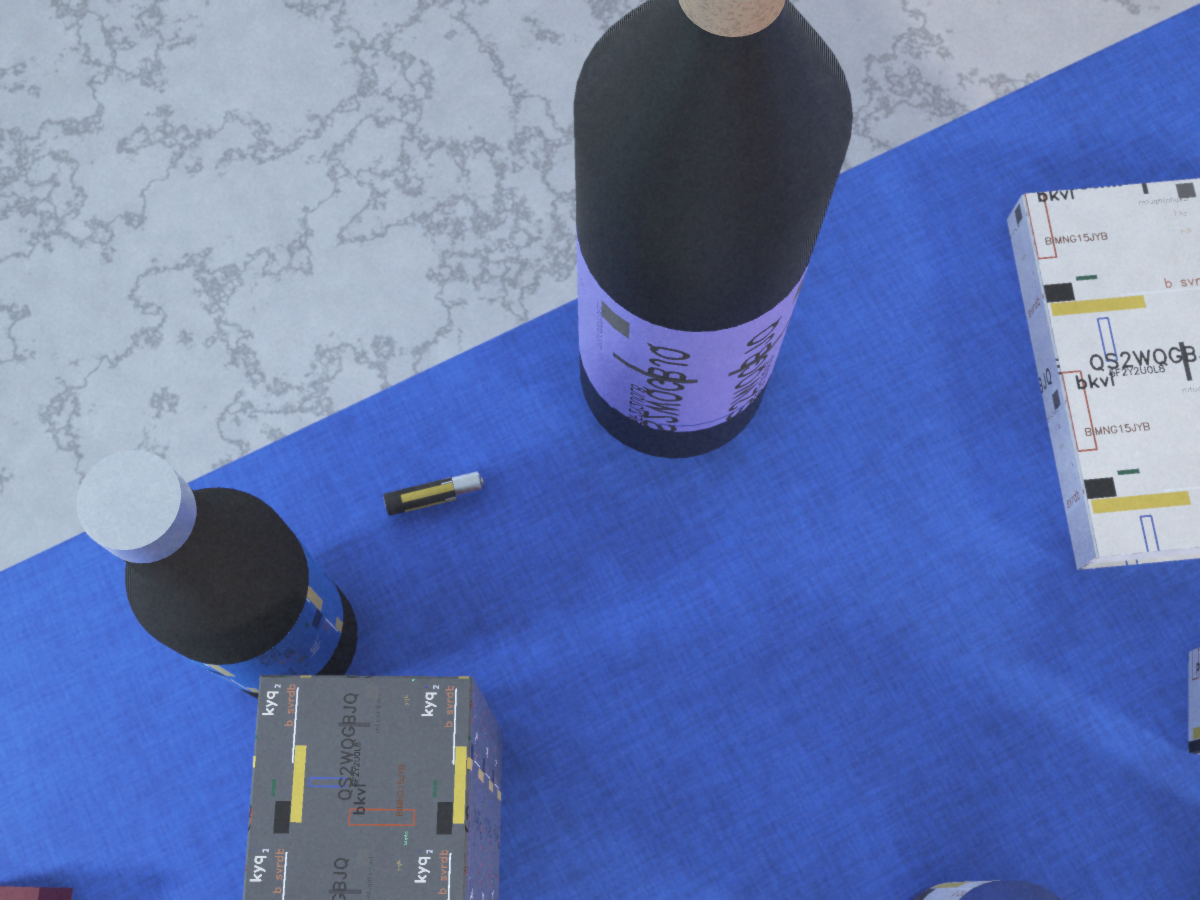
**For this image, is the bottle at x=217, y=574 less than 70cm away from the camera?
[A] Yes
[B] No**
[A] Yes

**Between the battery at x=433, y=493 and point x=1069, y=449, how far is it?
[A] 20.2cm
[B] 28.5cm
[C] 57.1cm
[D] 40.4cm**
[B] 28.5cm

**Tell me the distance from the viewpoint to point x=1069, y=449.
[A] 64.1cm
[B] 42.0cm**
[A] 64.1cm

**Can you tell me whether point x=49, y=280 or the battery at x=433, y=493 is closer to the camera?
[A] point x=49, y=280
[B] the battery at x=433, y=493**
[B] the battery at x=433, y=493

**Estimate the distance from the camera to point x=330, y=607.
[A] 290.1cm
[B] 56.8cm
[C] 97.8cm
[D] 168.4cm**
[B] 56.8cm

**What's the depth to point x=1074, y=185?
[A] 70.2cm
[B] 9.5cm
[C] 36.0cm
[D] 18.5cm**
[A] 70.2cm

**Is point x=1082, y=387 set back farther from the camera than point x=355, y=812?
[A] No
[B] Yes**
[B] Yes

